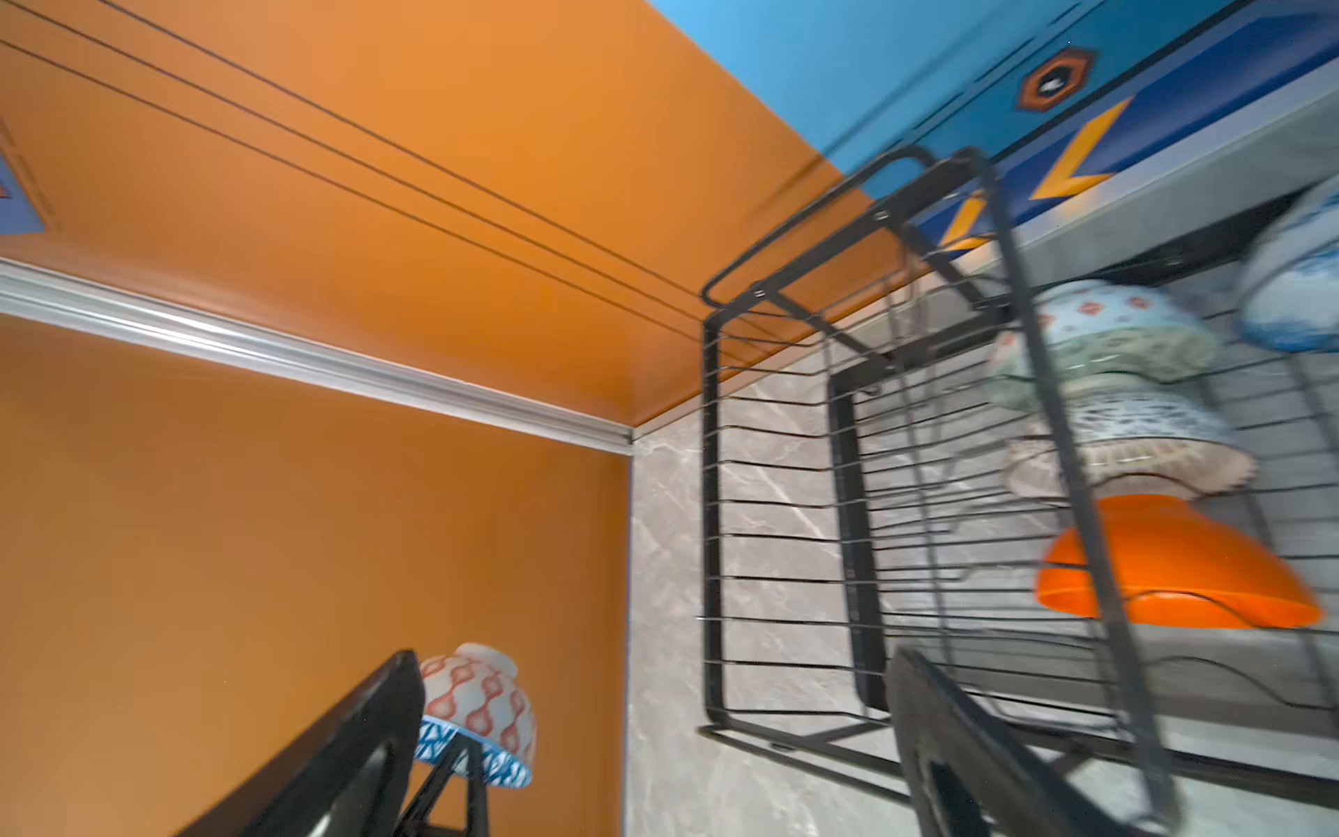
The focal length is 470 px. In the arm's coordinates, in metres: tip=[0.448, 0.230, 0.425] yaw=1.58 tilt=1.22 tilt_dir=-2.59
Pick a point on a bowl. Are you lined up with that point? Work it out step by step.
Bowl: at (1109, 326)
Going straight down, the gripper lands at: (1159, 659)
Offset right in the image: about 0.060 m (measured in the arm's xy plane; from this camera angle, the point appears left of the landing spot)
Offset up in the image: about 0.163 m
Image right, in the arm's axes = (cos(yaw), sin(yaw)) = (cos(1.58), sin(1.58)) = (-0.009, 1.000)
Image up, in the arm's axes = (-sin(yaw), cos(yaw)) = (-1.000, -0.009)
Move = offset right * image right + offset up * image up = 0.060 * (-0.009, 1.000) + 0.163 * (-1.000, -0.009) = (-0.164, 0.059) m
Target = tip + move = (0.448, 0.230) + (-0.164, 0.059) = (0.284, 0.289) m
Length of the move = sqrt((-0.164)^2 + 0.059^2) = 0.174 m
Lined up (within 0.02 m)? 0.174 >= 0.02, so no
